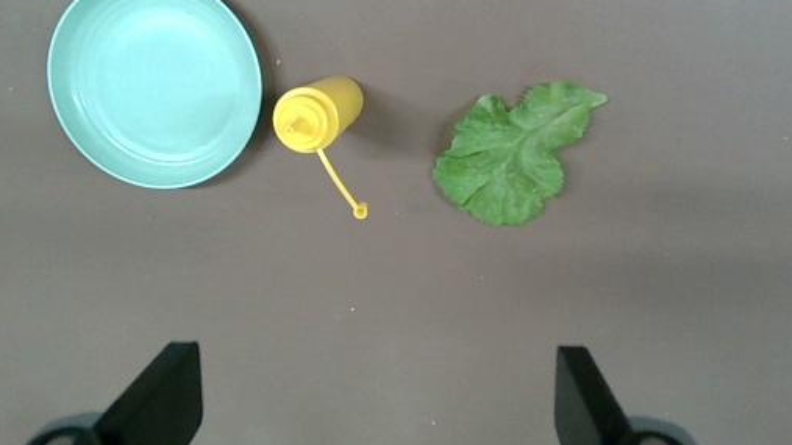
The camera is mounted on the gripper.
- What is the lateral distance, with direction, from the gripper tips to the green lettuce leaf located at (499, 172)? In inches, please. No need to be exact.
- right by 3 in
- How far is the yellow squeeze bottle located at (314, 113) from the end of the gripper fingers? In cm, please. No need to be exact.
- roughly 27 cm
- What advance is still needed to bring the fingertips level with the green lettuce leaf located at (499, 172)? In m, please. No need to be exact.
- roughly 0.40 m
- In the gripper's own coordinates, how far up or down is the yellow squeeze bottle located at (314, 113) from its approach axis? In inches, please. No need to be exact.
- up by 2 in
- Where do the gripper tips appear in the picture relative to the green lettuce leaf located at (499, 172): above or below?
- below
